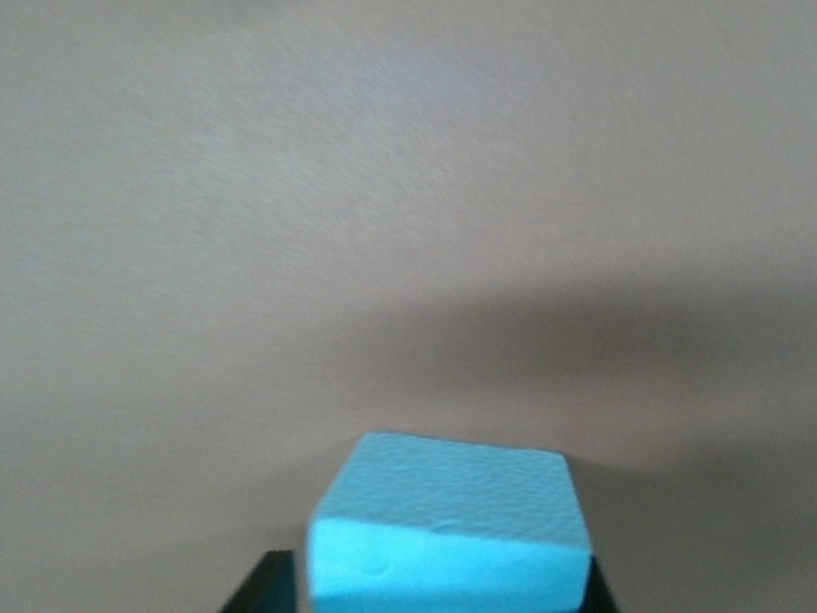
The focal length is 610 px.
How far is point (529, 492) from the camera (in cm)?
15.7
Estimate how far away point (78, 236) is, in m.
0.181
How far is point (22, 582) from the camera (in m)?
0.202
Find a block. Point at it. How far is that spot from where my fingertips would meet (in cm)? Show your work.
Where the fingertips would meet: at (435, 579), depth: about 16.4 cm
Block: at (448, 548), depth: about 13.1 cm
Forward = object depth - fingertip depth = 13.1 - 16.4 = -3.3 cm
Right of the fingertips: about 0.5 cm
Down from the fingertips: about -1.9 cm
Straight-line distance = sqrt(forward^2 + right^2 + down^2) = sqrt((-3.3)^2 + 0.5^2 + (-1.9)^2) = 3.8 cm
